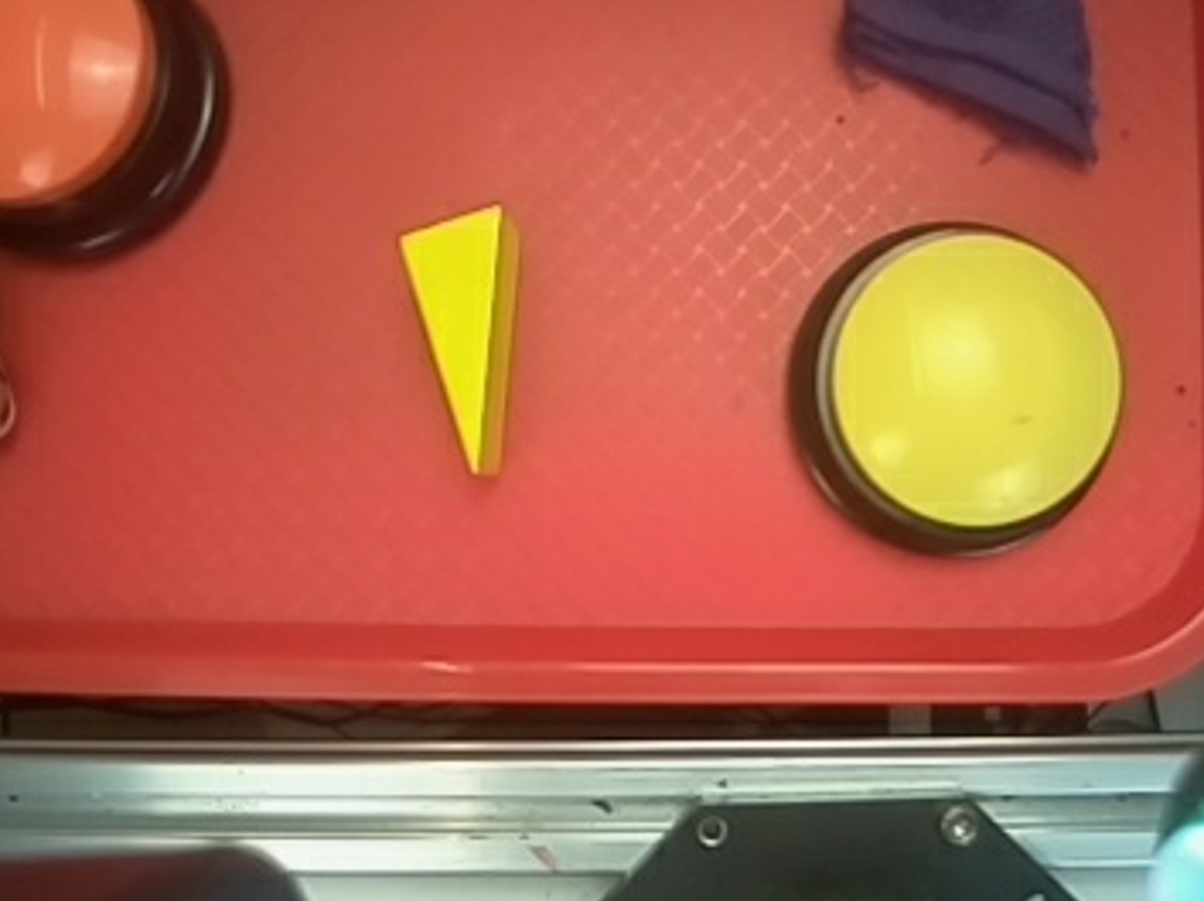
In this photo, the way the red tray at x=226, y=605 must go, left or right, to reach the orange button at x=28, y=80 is left.
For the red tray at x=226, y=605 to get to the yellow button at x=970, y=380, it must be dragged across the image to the right.
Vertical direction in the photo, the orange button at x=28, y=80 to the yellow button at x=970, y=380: down.
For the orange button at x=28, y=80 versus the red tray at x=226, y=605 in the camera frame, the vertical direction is up.
